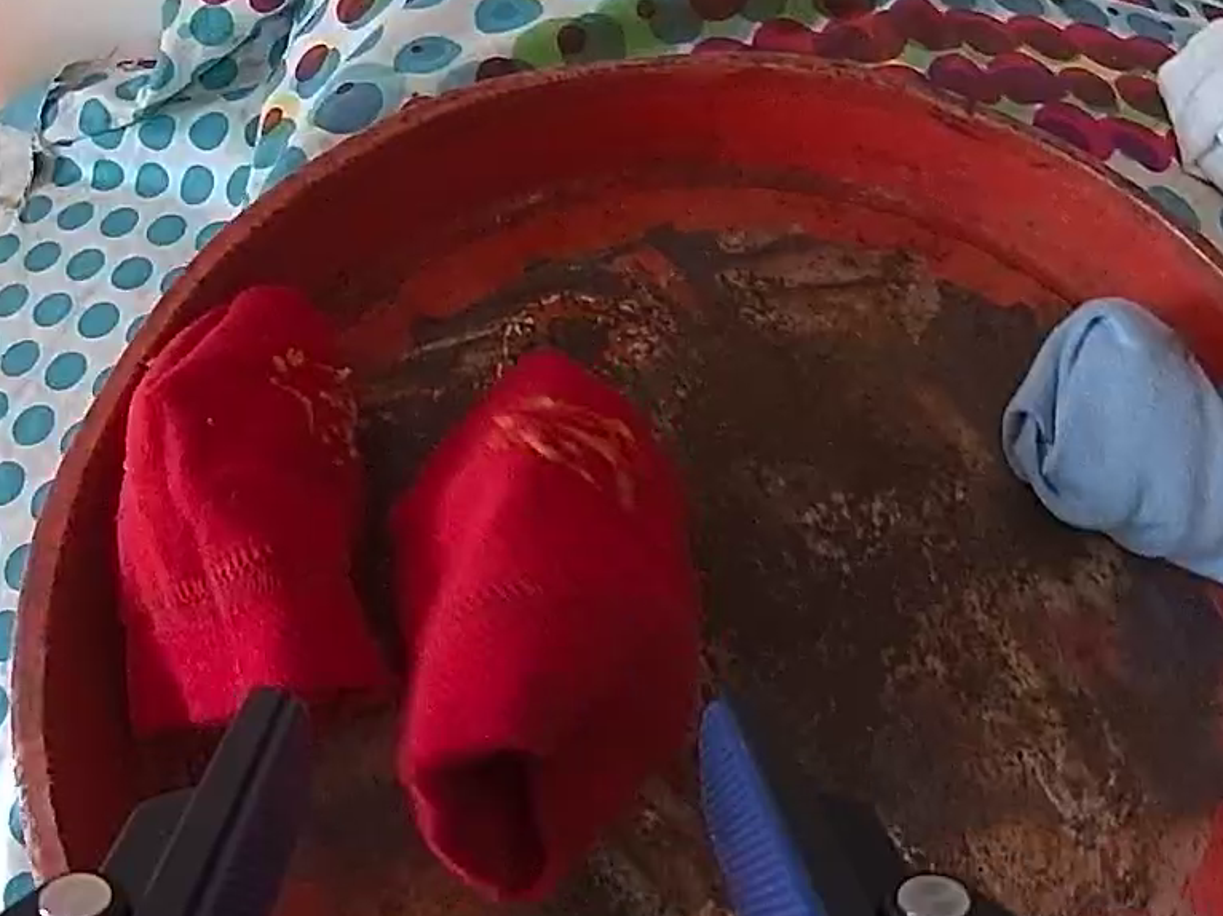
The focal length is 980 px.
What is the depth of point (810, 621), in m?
0.209
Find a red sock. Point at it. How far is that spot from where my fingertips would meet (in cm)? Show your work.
Where the fingertips would meet: at (498, 701), depth: about 13.1 cm
Red sock: at (538, 536), depth: about 16.9 cm
Ahead = object depth - fingertip depth = 16.9 - 13.1 = 3.8 cm
Right of the fingertips: about 0.7 cm
Down from the fingertips: about -1.9 cm
Total distance = sqrt(ahead^2 + right^2 + down^2) = sqrt(3.8^2 + 0.7^2 + (-1.9)^2) = 4.3 cm
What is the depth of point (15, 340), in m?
0.471
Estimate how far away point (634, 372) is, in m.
0.249
